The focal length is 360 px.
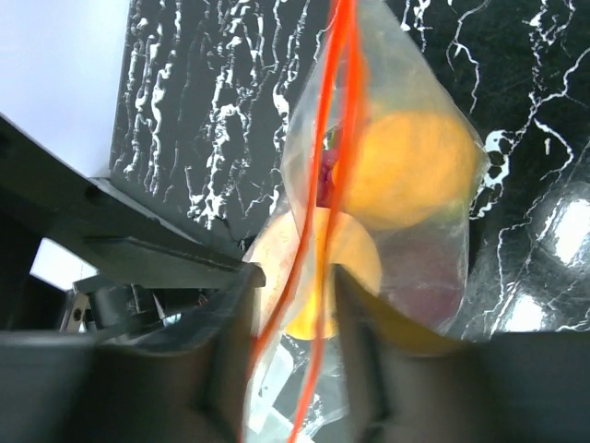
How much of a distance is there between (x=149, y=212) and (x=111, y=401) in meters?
0.542

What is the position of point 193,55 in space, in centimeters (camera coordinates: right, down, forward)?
(-13.5, -21.6, 45.8)

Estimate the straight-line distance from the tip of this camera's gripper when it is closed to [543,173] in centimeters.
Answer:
22.1

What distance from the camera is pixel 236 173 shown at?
1.423 feet

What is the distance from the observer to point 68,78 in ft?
1.765

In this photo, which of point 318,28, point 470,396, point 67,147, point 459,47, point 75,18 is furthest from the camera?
point 67,147

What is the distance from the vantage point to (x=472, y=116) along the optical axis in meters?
0.285

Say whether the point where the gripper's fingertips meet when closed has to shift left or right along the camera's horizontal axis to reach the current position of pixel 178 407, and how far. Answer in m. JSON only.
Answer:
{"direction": "left", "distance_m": 0.017}

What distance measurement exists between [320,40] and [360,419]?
1.159 feet

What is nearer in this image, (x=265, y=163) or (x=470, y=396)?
(x=470, y=396)

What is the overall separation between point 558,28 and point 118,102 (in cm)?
56.2

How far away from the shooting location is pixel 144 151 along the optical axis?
0.534 meters

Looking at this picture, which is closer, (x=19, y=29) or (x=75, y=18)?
(x=19, y=29)

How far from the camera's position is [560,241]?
0.853 ft

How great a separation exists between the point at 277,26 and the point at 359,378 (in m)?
0.389

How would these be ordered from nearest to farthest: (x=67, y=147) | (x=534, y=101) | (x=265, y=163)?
(x=534, y=101) → (x=265, y=163) → (x=67, y=147)

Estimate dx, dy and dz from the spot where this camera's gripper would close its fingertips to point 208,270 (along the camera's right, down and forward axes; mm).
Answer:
(-37, 0, 9)

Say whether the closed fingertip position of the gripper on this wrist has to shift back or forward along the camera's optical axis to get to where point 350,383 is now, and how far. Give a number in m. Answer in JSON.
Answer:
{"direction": "back", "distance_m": 0.047}

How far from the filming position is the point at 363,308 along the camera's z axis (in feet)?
0.311

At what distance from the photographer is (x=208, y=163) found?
18.08 inches

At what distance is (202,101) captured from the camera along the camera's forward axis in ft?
1.495

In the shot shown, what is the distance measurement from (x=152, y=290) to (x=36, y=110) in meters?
0.355

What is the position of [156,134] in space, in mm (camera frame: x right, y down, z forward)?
(-204, -130, 514)

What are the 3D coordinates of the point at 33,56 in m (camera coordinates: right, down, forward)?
(-0.368, -0.234, 0.496)

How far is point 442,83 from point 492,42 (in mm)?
43

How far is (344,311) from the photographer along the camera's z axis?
4.44 inches

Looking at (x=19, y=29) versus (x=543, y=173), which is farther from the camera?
(x=19, y=29)
